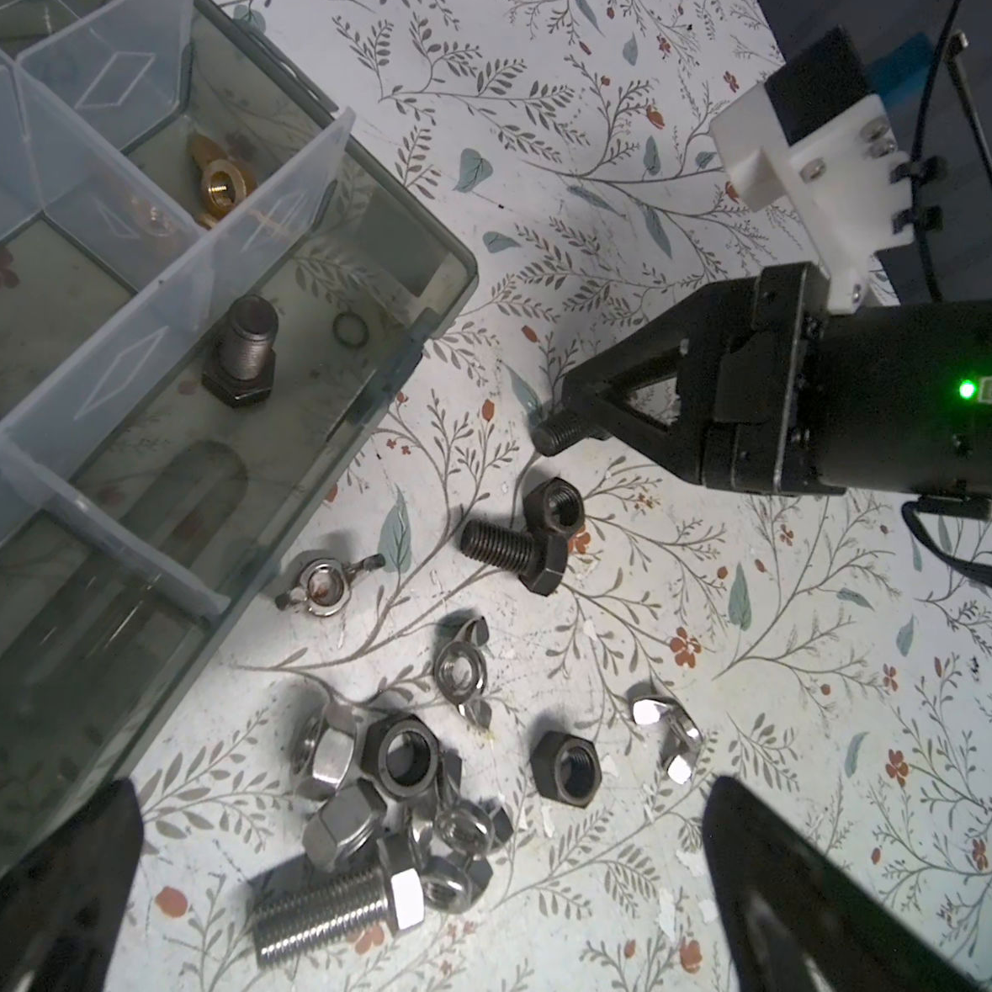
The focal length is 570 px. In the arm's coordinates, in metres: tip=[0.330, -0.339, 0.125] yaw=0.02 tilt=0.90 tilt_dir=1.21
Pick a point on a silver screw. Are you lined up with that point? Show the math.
Silver screw: pixel (329, 908)
Spot straight below the gripper: (291, 758)
Error right in the picture ≈ 0.013 m
Error up in the picture ≈ -0.038 m
Picture right, in the arm's axes = (cos(yaw), sin(yaw)) = (cos(0.02), sin(0.02)) = (1.000, 0.020)
Picture up, in the arm's axes = (-sin(yaw), cos(yaw)) = (-0.020, 1.000)
Move = error right × picture right + error up × picture up = 0.013 × (1.000, 0.020) + (-0.038) × (-0.020, 1.000) = (0.014, -0.038) m
Target = tip + move = (0.330, -0.339) + (0.014, -0.038) = (0.344, -0.377) m
Length of the move = √(0.014² + (-0.038)²) = 0.040 m
Lined up (within 0.02 m)? 0.040 ≥ 0.02, so no
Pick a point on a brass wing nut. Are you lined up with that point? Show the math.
Brass wing nut: pixel (217, 177)
Spot straight below the gripper: (291, 758)
Error right in the picture ≈ -0.044 m
Error up in the picture ≈ 0.191 m
Picture right, in the arm's axes = (cos(yaw), sin(yaw)) = (cos(0.02), sin(0.02)) = (1.000, 0.020)
Picture up, in the arm's axes = (-sin(yaw), cos(yaw)) = (-0.020, 1.000)
Move = error right × picture right + error up × picture up = -0.044 × (1.000, 0.020) + 0.191 × (-0.020, 1.000) = (-0.048, 0.190) m
Target = tip + move = (0.330, -0.339) + (-0.048, 0.190) = (0.282, -0.149) m
Length of the move = √((-0.048)² + 0.190²) = 0.196 m
Lined up (within 0.02 m)? 0.196 ≥ 0.02, so no
